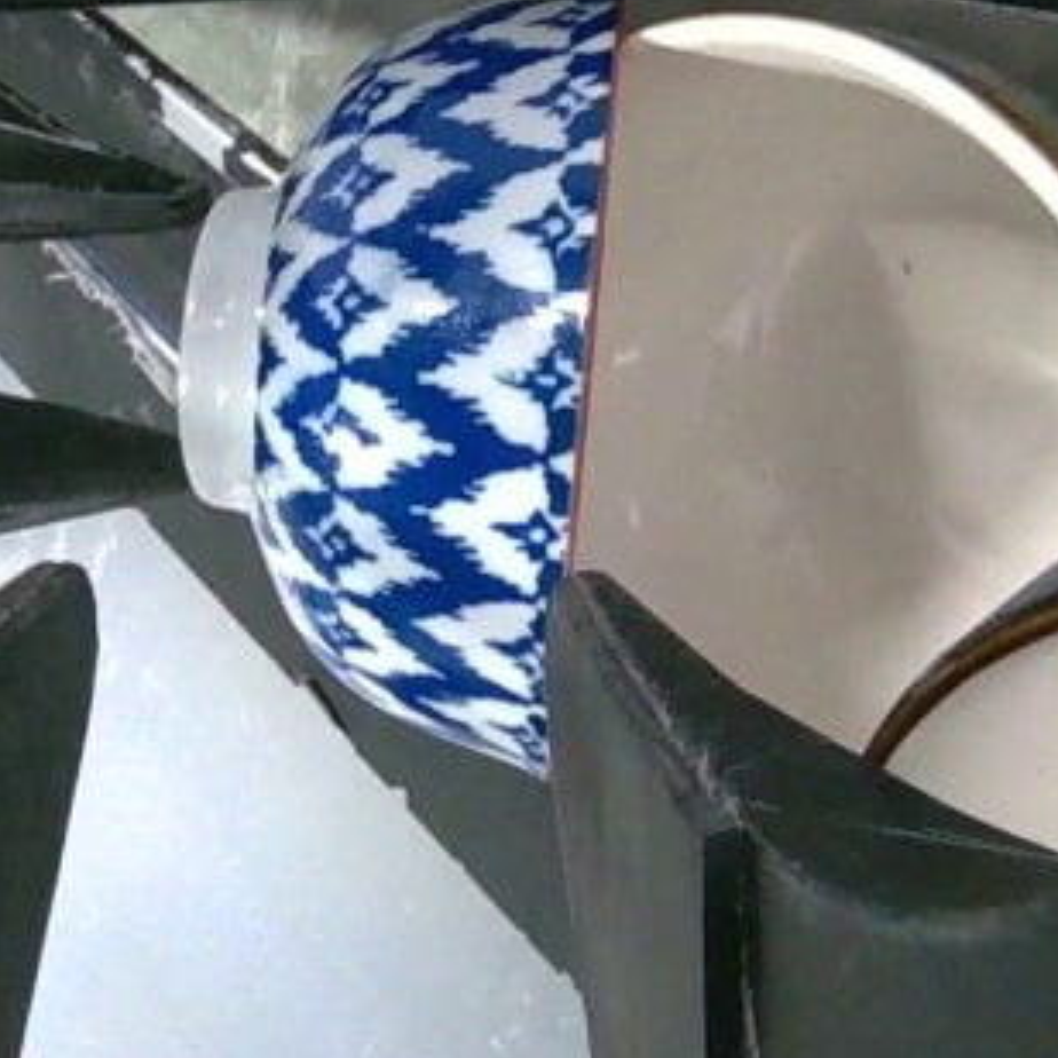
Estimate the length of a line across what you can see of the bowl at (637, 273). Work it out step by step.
Actual size ≈ 10.7 cm
Edge pixels: (309, 646), (1002, 87)
Size in the image = √((1002 − 309)² + (646 − 87)²) = 890 px
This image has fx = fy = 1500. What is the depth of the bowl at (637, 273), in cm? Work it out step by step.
Distance = focal length × actual size / size in the image = 1500 × 10.7 / 890 = 18.0 cm
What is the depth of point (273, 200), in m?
0.21
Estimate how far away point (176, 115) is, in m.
0.37
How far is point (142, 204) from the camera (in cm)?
23.0
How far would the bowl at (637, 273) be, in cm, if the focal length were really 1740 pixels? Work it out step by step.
Distance = focal length × actual size / size in the image = 1740 × 10.7 / 890 = 20.9 cm
